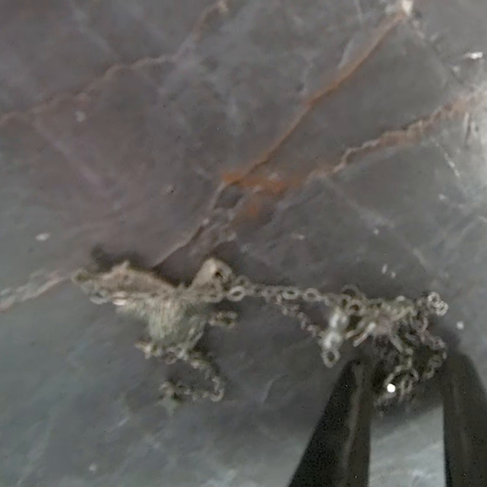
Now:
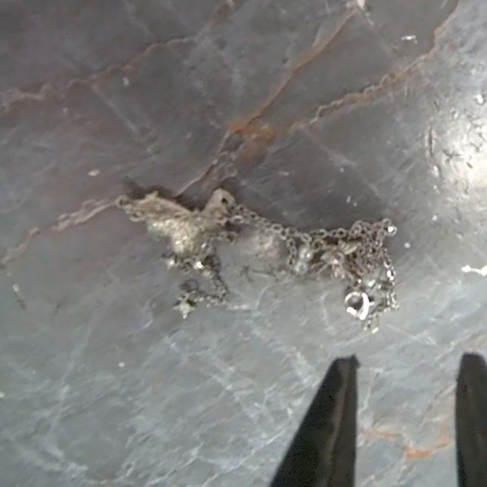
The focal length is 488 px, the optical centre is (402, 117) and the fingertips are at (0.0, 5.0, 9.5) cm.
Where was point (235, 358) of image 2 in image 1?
[236, 460]
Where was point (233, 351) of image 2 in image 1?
[233, 452]
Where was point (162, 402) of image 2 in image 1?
out of view
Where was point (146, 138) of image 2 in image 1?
[111, 191]
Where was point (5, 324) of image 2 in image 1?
out of view
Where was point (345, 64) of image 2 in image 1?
[383, 91]
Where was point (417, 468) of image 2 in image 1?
out of view
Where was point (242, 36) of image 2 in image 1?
[240, 54]
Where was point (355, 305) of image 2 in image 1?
[390, 397]
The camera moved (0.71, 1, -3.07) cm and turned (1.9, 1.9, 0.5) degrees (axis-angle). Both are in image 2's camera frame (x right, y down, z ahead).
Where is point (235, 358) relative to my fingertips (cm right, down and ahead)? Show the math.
In image 1: (236, 460)
Lens distortion: small
Without the rotation = (236, 460) rotated by (-1.9, -1.9, -0.5) degrees = (217, 491)
Disparity in y = 491 - 358 = 133 px
Pixels from centre = 491 - 117 = 374 px
Depth = (focal length * move down - pixels from centre * move ahead) / disparity = (488 * 1 - 374 * (-3.07)) / 133 = (488 - (-1148.18)) / 133 = 1636.18 / 133 = 12.3 cm
Right of the camera ~ -4.2 cm
Down from the camera ~ 5.7 cm
From the fingertips = (right, down, depth) - fingertips = (-4.2, 5.7, 12.3) - (0.0, 5.0, 9.5) = (-4.2, 0.7, 2.8) cm
Between the fingers? no
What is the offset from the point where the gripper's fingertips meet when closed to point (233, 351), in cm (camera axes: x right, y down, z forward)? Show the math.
In image 1: (233, 452)
Lens distortion: small
Without the rotation = (233, 452) rotated by (-1.9, -1.9, -0.5) degrees = (213, 482)
Disparity in y = 482 - 351 = 131 px
Pixels from centre = 482 - 117 = 365 px
Depth = (focal length * move down - pixels from centre * move ahead) / disparity = (488 * 1 - 365 * (-3.07)) / 131 = (488 - (-1120.55)) / 131 = 1608.55 / 131 = 12.3 cm
Right of the camera ~ -4.3 cm
Down from the camera ~ 5.5 cm
From the fingertips = (right, down, depth) - fingertips = (-4.3, 5.5, 12.3) - (0.0, 5.0, 9.5) = (-4.3, 0.5, 2.8) cm
Between the fingers? no
